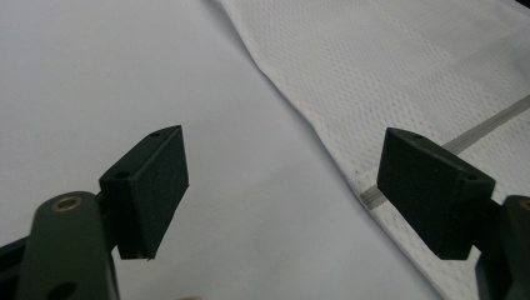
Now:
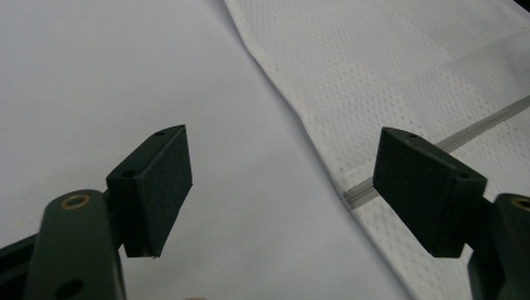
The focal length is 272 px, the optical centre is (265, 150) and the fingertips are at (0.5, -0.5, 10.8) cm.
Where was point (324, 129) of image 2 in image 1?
[337, 135]
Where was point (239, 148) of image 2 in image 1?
[256, 158]
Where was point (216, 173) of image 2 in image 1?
[236, 183]
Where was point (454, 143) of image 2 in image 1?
[467, 140]
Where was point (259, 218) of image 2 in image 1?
[280, 223]
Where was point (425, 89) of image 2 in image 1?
[432, 91]
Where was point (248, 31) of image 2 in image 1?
[257, 50]
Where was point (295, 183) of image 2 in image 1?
[312, 188]
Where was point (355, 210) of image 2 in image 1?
[373, 210]
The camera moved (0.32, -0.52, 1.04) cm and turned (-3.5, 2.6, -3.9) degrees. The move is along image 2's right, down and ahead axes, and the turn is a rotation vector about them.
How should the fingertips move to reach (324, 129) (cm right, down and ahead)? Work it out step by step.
Same point in image 1: (337, 135)
Lens distortion: small
Corrected for the turn = (337, 135) rotated by (3.5, -2.6, 3.9) degrees = (326, 123)
Disparity in y = 123 - 129 = -6 px, too small to triangulate
Depth by eye: about 20.1 cm
Right of the camera = (x - centre x) * depth / focal length = (324 - 265) * 20.1 / 272 = 4.4 cm
Down from the camera = (y - centre y) * depth / focal length = (129 - 150) * 20.1 / 272 = -1.6 cm
Offset = (right, down, depth) - fingertips = (4.4, -1.6, 20.1) - (0.5, -0.5, 10.8) = (3.9, -1.1, 9.3) cm
Between the fingers? no
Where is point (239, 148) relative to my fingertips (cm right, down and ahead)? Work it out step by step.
Same point in image 1: (256, 158)
Lens distortion: small
Corrected for the turn = (256, 158) rotated by (3.5, -2.6, 3.9) degrees = (244, 140)
Disparity in y = 140 - 148 = -8 px, too small to triangulate
Depth by eye: about 17.9 cm
Right of the camera = (x - centre x) * depth / focal length = (239 - 265) * 17.9 / 272 = -1.7 cm
Down from the camera = (y - centre y) * depth / focal length = (148 - 150) * 17.9 / 272 = -0.1 cm
Offset = (right, down, depth) - fingertips = (-1.7, -0.1, 17.9) - (0.5, -0.5, 10.8) = (-2.2, 0.4, 7.1) cm
Between the fingers? no
